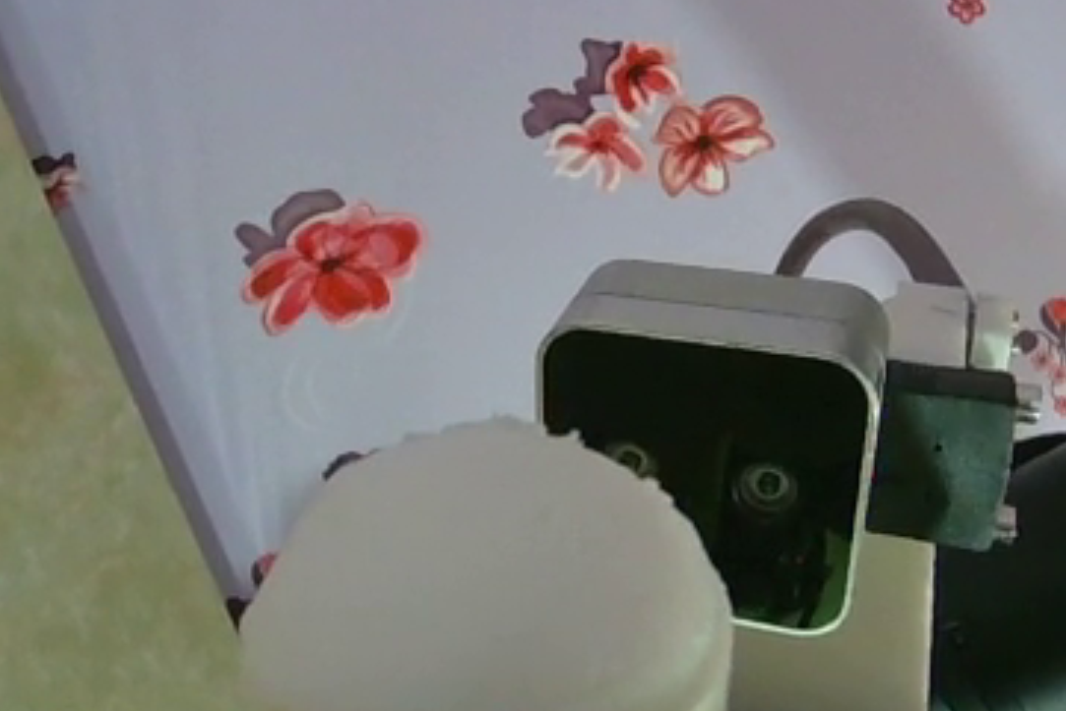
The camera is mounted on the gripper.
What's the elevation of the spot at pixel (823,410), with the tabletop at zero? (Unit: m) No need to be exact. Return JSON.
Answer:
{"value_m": 0.35}
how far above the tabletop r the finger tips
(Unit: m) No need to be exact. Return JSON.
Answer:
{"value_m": 0.31}
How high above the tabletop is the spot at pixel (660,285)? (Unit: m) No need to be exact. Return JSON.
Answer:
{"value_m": 0.34}
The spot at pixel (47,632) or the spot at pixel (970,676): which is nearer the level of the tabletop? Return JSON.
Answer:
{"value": "spot at pixel (47,632)"}
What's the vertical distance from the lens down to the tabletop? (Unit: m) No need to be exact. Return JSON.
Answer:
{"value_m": 0.34}
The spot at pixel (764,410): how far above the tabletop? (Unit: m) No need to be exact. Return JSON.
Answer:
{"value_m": 0.34}
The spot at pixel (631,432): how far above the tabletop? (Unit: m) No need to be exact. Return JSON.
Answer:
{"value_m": 0.33}
